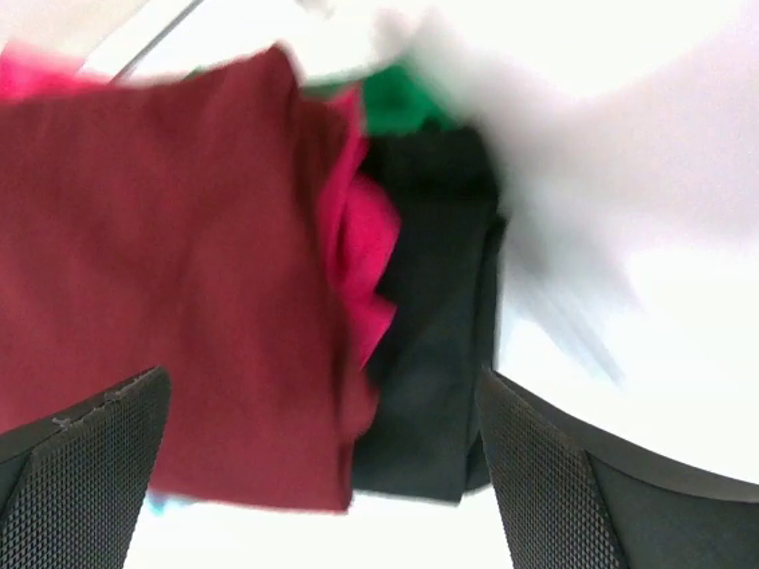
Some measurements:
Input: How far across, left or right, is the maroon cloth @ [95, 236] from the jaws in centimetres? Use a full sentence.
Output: In the left-right direction, the maroon cloth @ [95, 236] is displaced from the claw by 9.9 cm to the left.
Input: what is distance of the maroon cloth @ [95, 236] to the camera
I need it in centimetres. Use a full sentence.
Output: Along the camera's viewing axis, the maroon cloth @ [95, 236] is 22.2 cm out.
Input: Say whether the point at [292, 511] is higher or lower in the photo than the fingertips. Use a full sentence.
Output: In the photo, the point at [292, 511] appears lower than the fingertips.
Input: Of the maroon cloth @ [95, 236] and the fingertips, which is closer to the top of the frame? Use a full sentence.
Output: The maroon cloth @ [95, 236] is closer to the top edge than the fingertips.
